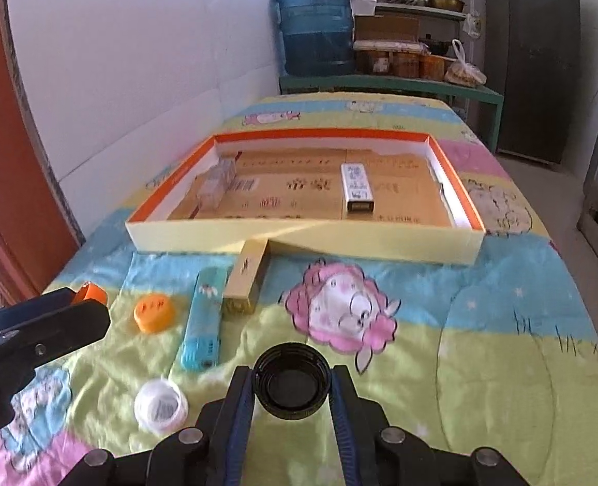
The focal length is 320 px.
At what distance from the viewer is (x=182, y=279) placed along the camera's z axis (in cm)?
23.7

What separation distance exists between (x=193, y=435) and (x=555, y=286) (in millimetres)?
279

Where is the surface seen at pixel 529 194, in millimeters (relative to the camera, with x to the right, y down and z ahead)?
(1253, -320, 1392)

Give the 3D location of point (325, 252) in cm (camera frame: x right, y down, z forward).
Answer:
(2.0, 0.7, 24.1)

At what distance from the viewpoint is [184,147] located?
51.7cm

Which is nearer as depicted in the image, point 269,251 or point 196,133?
point 269,251

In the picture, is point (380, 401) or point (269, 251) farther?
point (269, 251)

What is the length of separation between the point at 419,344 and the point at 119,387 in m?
0.19

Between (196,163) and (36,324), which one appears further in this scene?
(196,163)

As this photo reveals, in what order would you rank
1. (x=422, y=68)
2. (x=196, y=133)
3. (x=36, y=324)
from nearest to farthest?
(x=36, y=324)
(x=196, y=133)
(x=422, y=68)

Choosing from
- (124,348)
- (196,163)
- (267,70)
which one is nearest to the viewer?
(124,348)

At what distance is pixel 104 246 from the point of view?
29.2 cm

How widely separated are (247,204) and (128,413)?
0.22 m

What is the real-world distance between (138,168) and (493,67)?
2.19 m

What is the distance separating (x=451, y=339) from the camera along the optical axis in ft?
0.57

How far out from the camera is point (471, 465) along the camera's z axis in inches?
2.25

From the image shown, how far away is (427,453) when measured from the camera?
0.06m

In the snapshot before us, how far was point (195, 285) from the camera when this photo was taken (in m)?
0.22

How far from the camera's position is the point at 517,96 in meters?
1.52

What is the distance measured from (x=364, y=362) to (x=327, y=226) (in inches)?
3.93

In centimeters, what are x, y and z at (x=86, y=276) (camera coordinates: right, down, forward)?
(-20.5, 2.4, 25.6)

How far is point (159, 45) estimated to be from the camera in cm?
40.6

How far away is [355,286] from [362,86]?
101.1cm
